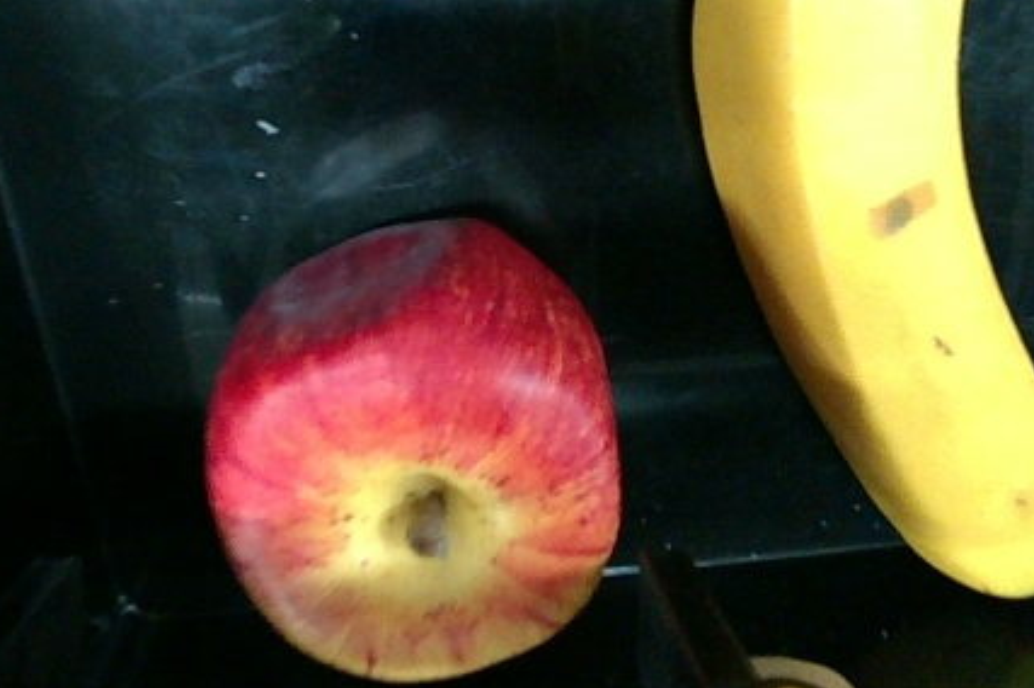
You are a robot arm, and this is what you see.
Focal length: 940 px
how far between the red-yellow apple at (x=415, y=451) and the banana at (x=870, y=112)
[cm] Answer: 8.8 cm
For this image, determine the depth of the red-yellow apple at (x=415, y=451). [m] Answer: 0.134 m
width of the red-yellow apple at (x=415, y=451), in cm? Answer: 6.4 cm
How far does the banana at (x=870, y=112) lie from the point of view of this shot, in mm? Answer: 147 mm
